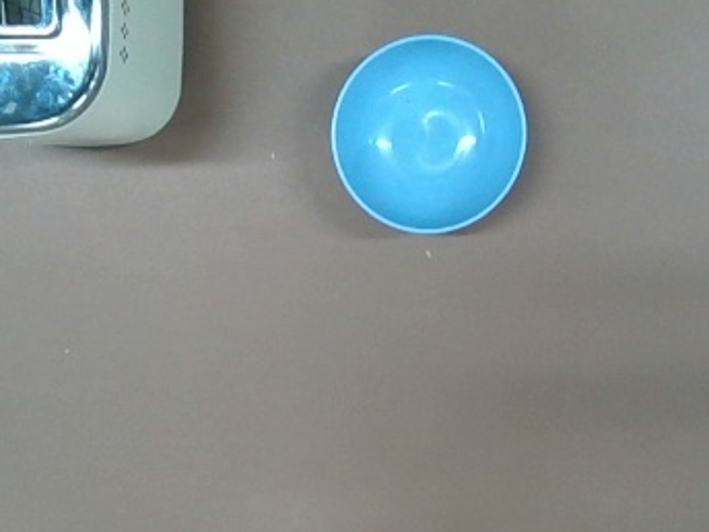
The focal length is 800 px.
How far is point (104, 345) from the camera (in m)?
0.639
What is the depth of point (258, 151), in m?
0.612
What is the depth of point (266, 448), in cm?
65.1
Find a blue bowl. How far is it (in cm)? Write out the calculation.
Pixel: (427, 114)
Edges: (429, 36), (429, 231)
Span in pixels = 231 - 36 = 195 px
Physical span ≈ 13.6 cm
Depth = focal length * physical span / span in pixels = 800 * 13.6 / 195 = 55.8 cm
